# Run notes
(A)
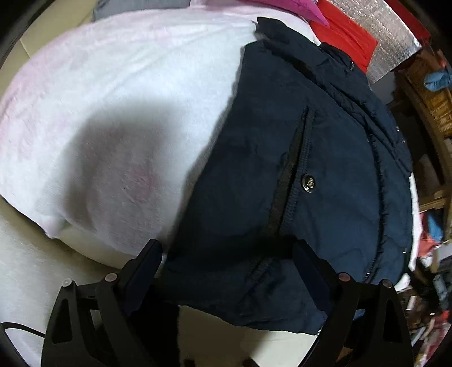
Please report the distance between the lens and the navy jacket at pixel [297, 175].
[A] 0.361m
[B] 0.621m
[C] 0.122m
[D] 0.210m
C

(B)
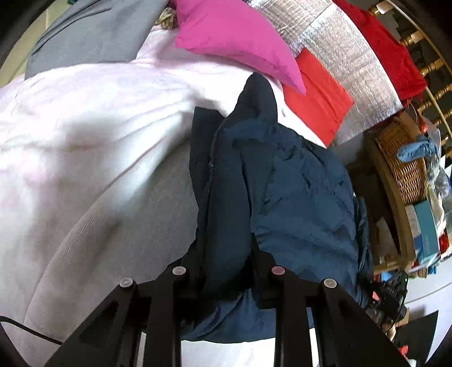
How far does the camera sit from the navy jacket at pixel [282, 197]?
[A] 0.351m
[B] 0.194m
B

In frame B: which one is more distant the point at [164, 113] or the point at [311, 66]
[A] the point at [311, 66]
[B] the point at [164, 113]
A

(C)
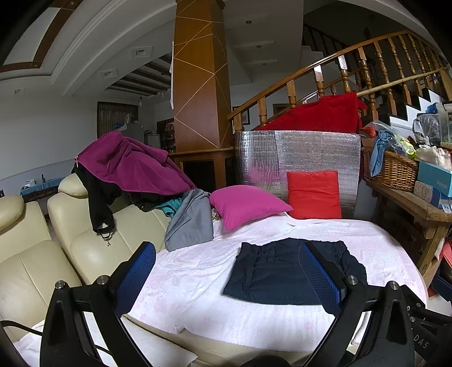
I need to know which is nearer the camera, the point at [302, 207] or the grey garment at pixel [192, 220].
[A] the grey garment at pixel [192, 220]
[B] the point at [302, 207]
A

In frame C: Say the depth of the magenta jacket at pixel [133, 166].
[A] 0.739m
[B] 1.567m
A

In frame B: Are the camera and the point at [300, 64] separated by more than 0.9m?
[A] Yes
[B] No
B

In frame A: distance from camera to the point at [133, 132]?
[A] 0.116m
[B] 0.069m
A

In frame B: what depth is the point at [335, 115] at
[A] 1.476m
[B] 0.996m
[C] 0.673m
C

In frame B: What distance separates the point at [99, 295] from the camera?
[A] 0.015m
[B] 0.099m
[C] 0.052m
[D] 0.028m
B

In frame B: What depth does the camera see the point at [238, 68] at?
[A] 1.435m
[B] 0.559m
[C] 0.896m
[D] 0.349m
D

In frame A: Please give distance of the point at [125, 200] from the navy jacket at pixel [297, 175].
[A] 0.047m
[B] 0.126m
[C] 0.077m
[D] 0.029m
B

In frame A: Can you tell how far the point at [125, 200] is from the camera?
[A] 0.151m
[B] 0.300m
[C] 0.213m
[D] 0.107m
D

